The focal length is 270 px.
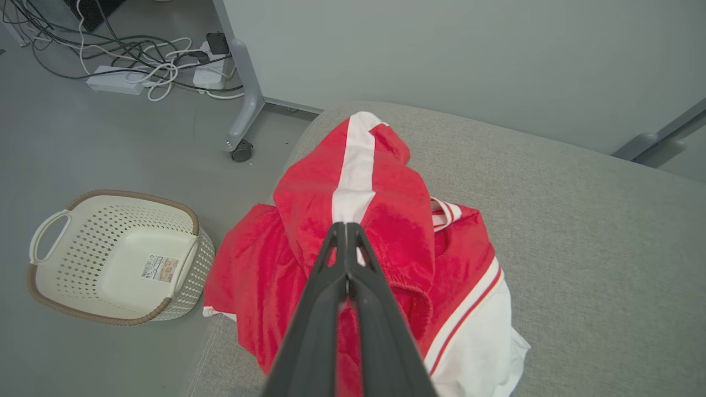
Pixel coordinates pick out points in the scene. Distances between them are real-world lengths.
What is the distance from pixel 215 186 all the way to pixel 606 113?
36.64 inches

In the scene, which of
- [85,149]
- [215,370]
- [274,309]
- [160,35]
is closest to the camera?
[274,309]

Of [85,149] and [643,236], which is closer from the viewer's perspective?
[643,236]

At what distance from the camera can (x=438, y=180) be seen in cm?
31.1

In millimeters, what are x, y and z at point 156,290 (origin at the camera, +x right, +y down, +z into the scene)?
(-450, 187, 601)

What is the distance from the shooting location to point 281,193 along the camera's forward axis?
8.24 inches

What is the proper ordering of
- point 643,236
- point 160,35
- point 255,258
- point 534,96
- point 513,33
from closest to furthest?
point 255,258 < point 643,236 < point 513,33 < point 534,96 < point 160,35

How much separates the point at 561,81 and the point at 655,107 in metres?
0.195

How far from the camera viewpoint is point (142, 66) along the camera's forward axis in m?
0.951

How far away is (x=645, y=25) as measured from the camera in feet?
1.290

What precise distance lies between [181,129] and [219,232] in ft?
1.310

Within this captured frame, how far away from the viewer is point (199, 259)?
1.757ft

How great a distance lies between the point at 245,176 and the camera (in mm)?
751

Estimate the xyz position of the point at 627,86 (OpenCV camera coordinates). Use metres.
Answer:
(0.511, -0.229, 0.481)

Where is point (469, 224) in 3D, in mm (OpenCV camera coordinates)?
(101, 14, 237)

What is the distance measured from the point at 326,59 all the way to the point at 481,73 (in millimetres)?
334

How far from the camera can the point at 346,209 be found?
0.625 feet

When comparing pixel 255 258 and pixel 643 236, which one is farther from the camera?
pixel 643 236

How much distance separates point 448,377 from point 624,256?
0.233m

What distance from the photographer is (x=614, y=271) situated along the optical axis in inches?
10.23

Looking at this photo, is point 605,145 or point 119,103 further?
point 119,103

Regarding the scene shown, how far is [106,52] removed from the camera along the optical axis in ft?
3.247

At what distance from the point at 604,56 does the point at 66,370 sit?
1.211 m
